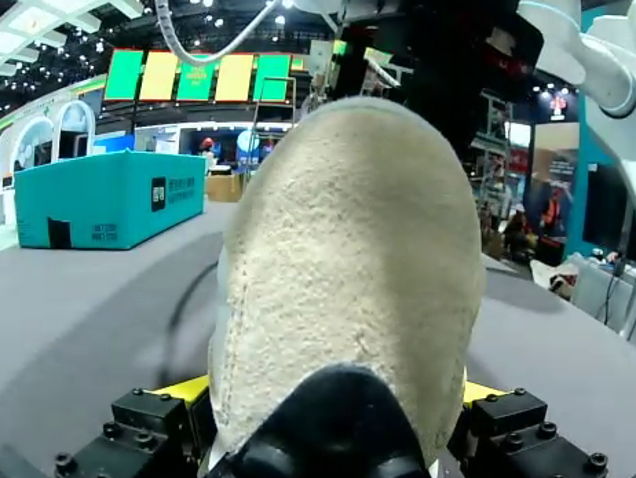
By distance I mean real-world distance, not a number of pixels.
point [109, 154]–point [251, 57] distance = 218.8 in
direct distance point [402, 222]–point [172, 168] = 21.1 in
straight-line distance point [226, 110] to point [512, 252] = 205.2 in
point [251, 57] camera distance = 182.9 in
